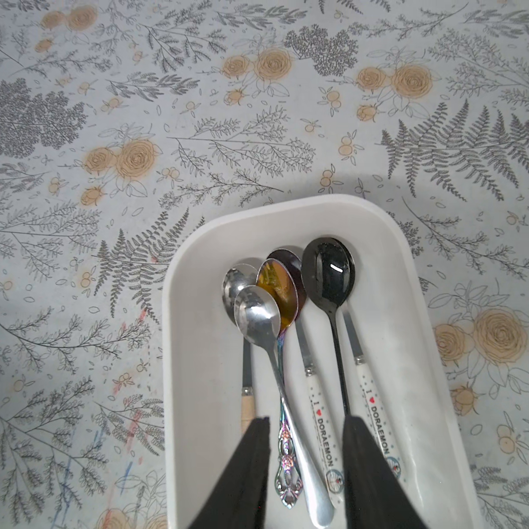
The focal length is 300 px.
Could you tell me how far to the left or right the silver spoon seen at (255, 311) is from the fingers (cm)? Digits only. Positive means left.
4.1
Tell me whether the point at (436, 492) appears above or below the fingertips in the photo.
below
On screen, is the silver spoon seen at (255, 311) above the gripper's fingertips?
yes
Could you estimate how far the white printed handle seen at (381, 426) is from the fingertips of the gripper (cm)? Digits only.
13.7
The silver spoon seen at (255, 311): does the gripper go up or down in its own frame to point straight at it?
down
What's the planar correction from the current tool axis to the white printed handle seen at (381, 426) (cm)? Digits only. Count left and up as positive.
-5.2, -10.1
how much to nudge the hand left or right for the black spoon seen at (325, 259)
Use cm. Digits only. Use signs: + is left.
-1.4
